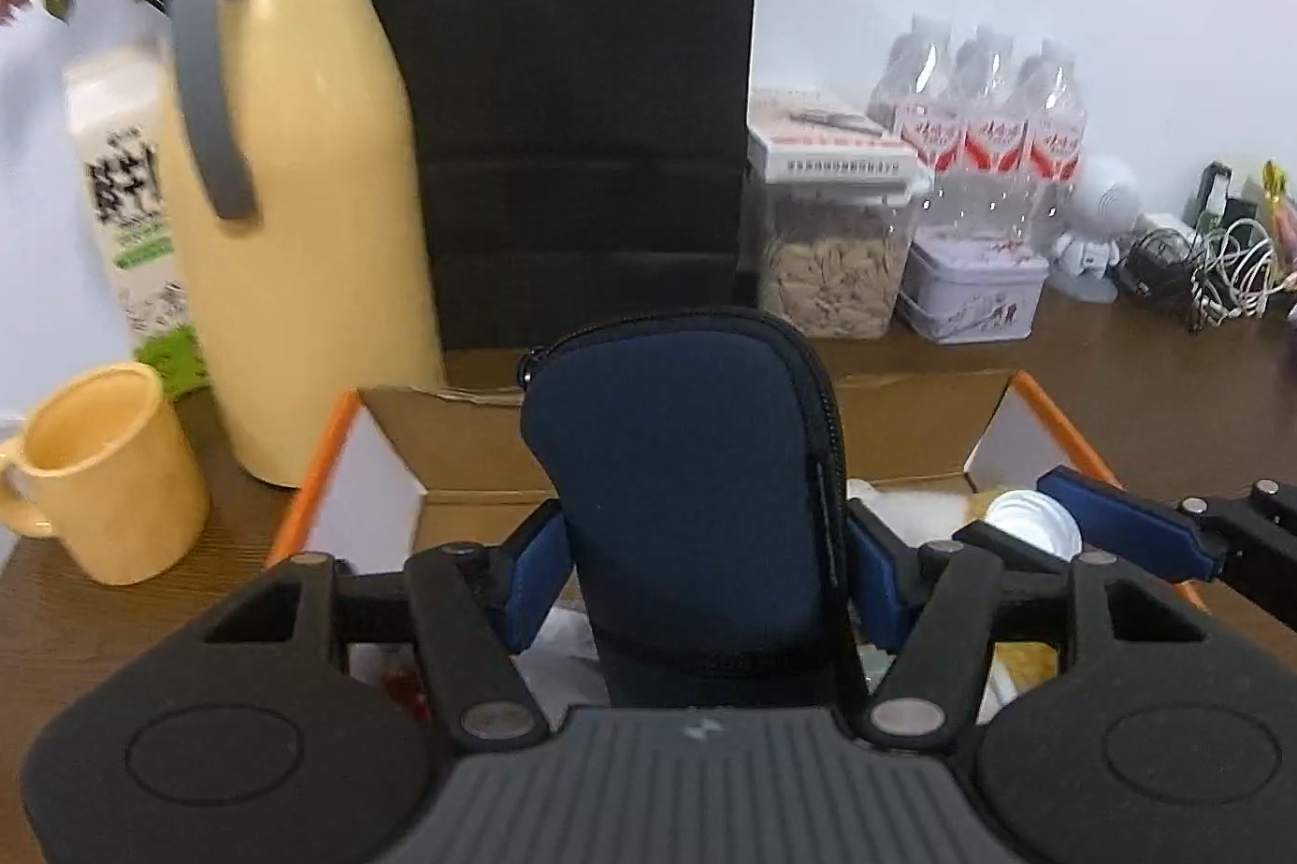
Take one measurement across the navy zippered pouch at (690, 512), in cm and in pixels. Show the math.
Physical span ≈ 5.3 cm
Endpoints: (564, 520), (845, 503)
Span in pixels = √((845 − 564)² + (520 − 503)²) = 282 px
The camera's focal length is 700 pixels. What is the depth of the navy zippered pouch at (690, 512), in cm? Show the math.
Distance from the camera = focal length × physical span / span in pixels = 700 × 5.3 / 282 = 13.2 cm
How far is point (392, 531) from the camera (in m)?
0.285
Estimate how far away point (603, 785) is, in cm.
5.0
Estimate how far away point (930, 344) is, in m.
0.487
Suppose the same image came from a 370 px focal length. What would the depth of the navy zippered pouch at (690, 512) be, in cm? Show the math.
Distance from the camera = focal length × physical span / span in pixels = 370 × 5.3 / 282 = 7.0 cm
